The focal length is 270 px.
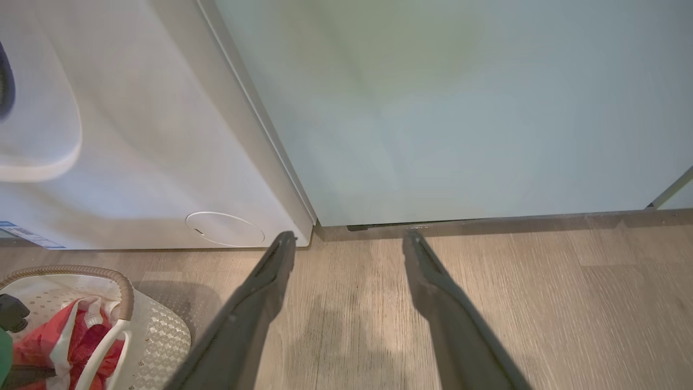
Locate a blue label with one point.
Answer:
(24, 234)

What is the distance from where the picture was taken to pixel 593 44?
6.36 inches

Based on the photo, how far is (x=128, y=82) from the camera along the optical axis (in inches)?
7.56

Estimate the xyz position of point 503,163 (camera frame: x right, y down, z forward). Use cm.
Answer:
(15.4, -3.3, 25.6)

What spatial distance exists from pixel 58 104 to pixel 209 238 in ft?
0.813

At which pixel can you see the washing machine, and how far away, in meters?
(162,136), 0.238 meters

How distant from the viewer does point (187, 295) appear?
1.474ft

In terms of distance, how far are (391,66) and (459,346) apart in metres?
0.173

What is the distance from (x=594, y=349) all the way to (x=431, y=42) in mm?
402

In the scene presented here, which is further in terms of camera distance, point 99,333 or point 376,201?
point 99,333

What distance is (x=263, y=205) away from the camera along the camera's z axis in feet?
1.074

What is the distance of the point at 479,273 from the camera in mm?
388

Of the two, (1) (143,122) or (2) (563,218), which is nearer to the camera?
(1) (143,122)

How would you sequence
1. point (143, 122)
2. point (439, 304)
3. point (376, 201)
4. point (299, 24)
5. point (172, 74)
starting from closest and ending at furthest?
point (439, 304) → point (299, 24) → point (172, 74) → point (143, 122) → point (376, 201)

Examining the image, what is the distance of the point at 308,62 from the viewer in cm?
18.1

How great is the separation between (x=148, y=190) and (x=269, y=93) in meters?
0.225

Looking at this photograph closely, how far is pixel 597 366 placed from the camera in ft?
0.972

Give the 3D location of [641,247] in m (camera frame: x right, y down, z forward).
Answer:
(0.434, 0.073, 0.366)

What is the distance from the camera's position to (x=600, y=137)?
0.224 metres
